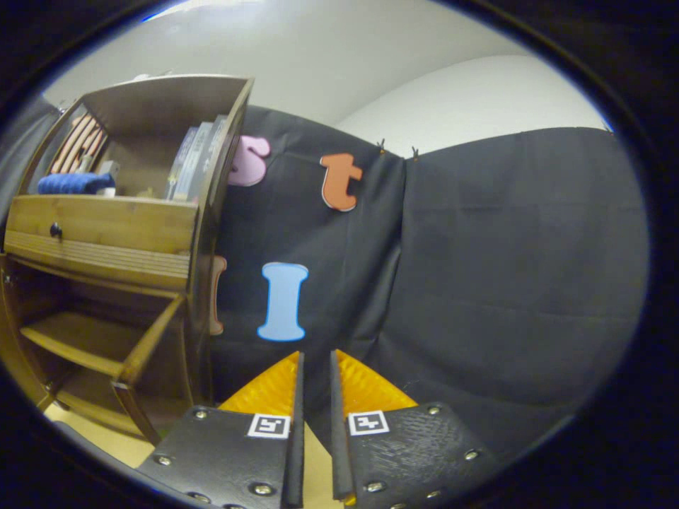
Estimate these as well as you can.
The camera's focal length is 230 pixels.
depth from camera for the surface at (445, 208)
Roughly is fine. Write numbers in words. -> Thirty-one inches.
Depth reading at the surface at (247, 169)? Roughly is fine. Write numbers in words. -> Twenty-seven inches.
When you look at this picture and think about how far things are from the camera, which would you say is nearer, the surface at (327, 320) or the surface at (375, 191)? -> The surface at (327, 320).
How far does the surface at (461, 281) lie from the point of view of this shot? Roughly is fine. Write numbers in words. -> Twenty-seven inches.
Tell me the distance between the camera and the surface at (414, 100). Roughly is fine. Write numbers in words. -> Fifty-three inches.
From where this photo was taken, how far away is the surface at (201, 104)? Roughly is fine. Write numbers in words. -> Sixteen inches.
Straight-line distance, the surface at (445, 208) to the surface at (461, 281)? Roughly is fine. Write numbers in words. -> Twelve inches.
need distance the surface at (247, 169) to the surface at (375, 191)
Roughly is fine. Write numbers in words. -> Twenty-one inches.
